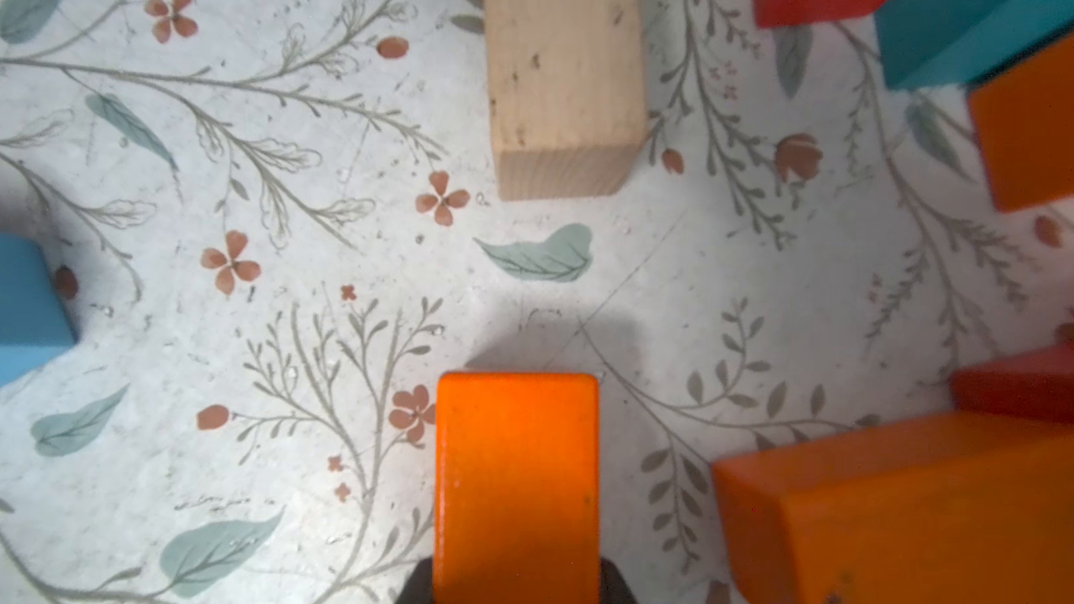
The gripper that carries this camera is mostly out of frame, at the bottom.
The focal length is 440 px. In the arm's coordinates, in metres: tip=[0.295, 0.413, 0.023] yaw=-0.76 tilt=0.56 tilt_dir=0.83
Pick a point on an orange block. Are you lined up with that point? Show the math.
Orange block: pixel (517, 494)
Spot straight below the gripper: (523, 587)
Offset right in the image ≈ -0.001 m
Offset up in the image ≈ 0.023 m
Image right, in the arm's axes = (cos(yaw), sin(yaw)) = (cos(-0.76), sin(-0.76)) = (0.725, -0.689)
Image up, in the arm's axes = (-sin(yaw), cos(yaw)) = (0.689, 0.725)
Move = offset right · image right + offset up · image up = -0.001 · (0.725, -0.689) + 0.023 · (0.689, 0.725) = (0.015, 0.017) m
New position = tip + move = (0.295, 0.413) + (0.015, 0.017) = (0.310, 0.430) m
Length of the move = √(0.015² + 0.017²) = 0.023 m
Lined up (within 0.02 m)? 0.023 ≥ 0.02, so no
